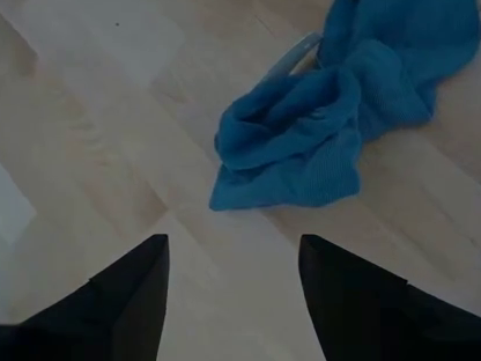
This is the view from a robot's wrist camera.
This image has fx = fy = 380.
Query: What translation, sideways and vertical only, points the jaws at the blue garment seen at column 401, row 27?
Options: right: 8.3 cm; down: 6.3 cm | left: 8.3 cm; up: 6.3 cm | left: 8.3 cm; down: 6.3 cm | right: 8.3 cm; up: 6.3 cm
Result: right: 8.3 cm; up: 6.3 cm
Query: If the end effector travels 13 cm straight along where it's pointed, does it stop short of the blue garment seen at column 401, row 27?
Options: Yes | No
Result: No
